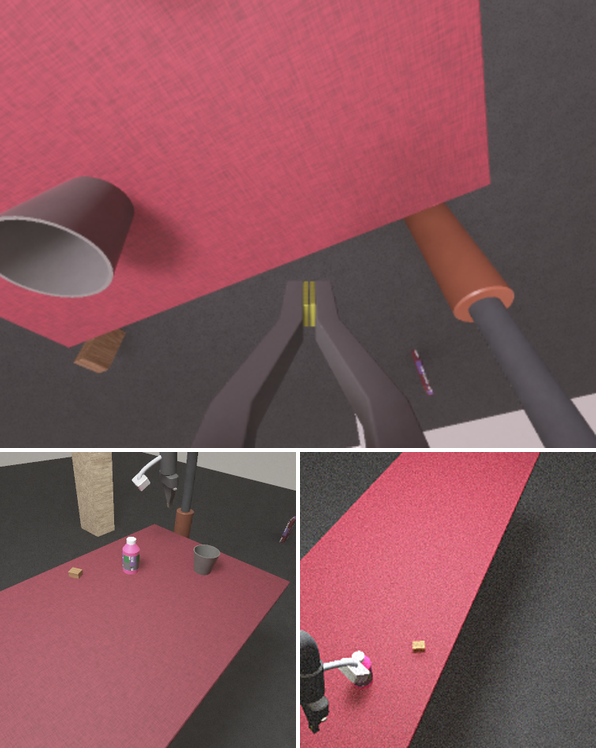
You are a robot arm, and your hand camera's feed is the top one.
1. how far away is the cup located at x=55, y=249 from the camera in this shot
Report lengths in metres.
around 0.278 metres
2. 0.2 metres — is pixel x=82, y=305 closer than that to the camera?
nope
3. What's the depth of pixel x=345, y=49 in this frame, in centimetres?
around 21.3 centimetres
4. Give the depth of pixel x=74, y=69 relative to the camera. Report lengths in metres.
around 0.220 metres
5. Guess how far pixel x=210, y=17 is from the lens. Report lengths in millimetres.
around 200 millimetres
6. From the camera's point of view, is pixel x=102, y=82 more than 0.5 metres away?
nope
